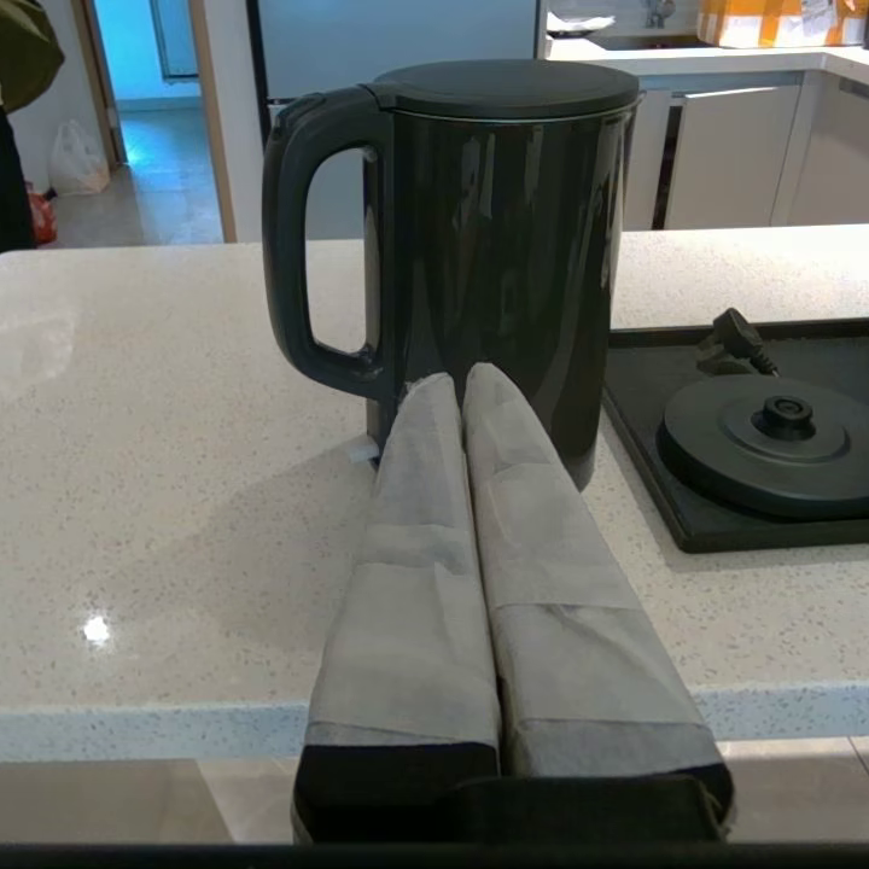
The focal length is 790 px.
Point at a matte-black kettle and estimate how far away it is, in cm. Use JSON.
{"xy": [490, 136], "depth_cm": 33.8}
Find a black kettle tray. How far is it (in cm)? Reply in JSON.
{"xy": [823, 351], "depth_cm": 61.3}
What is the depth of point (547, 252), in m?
0.369
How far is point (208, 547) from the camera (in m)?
0.450
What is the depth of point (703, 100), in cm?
199.4
